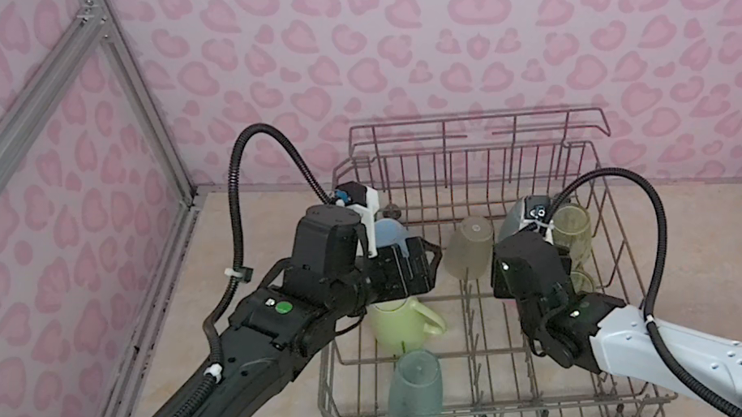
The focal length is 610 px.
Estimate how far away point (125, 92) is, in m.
1.045
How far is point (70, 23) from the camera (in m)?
0.901
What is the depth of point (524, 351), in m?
0.942
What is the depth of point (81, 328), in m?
0.936
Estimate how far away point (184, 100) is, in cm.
110.0
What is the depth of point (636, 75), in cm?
107.9
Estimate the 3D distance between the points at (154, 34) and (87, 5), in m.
0.106
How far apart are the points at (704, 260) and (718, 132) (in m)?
0.259
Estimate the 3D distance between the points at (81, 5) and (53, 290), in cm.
43.0
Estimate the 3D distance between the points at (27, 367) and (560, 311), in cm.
71.6
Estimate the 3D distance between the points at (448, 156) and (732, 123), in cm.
55.5
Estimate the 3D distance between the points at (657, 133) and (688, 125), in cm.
5.9
